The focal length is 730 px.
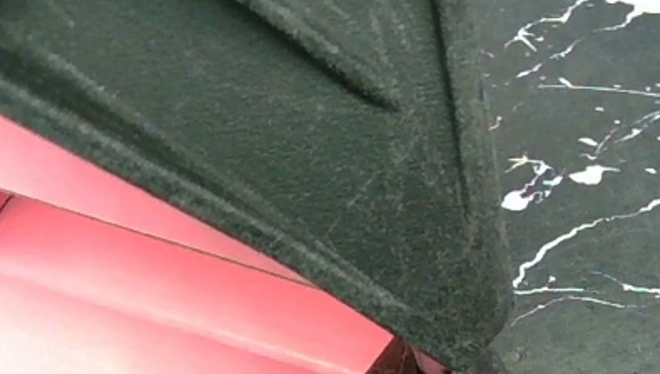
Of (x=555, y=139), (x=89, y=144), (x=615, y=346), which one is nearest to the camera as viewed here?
(x=89, y=144)

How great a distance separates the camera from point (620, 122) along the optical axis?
0.200 metres

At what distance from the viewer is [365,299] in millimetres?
89

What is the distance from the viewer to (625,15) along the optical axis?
0.715 ft

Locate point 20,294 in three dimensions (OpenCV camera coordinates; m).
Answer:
(-0.076, 0.028, 0.199)

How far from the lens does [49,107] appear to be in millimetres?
81

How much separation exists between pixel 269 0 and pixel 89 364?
0.438 ft

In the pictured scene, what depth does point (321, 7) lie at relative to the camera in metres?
0.082

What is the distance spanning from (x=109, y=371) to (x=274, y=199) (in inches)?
4.57

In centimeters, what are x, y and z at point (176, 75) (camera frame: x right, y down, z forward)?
(-1.6, -1.2, 8.5)

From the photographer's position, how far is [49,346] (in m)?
0.190

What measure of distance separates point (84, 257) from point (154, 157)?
0.124 m

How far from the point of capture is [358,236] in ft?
0.291

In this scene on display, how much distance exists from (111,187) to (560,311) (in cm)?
11.1

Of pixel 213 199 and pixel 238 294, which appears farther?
pixel 238 294

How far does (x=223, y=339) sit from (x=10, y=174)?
7.8 cm

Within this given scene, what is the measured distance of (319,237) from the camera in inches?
3.49

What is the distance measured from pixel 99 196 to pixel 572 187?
0.124m

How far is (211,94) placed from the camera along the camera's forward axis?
0.281 ft

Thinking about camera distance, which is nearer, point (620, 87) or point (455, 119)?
point (455, 119)

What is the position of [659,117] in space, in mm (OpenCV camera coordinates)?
(95, -21, 198)

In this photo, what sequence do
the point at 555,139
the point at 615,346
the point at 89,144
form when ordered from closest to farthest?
the point at 89,144
the point at 615,346
the point at 555,139

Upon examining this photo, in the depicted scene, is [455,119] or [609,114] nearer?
[455,119]
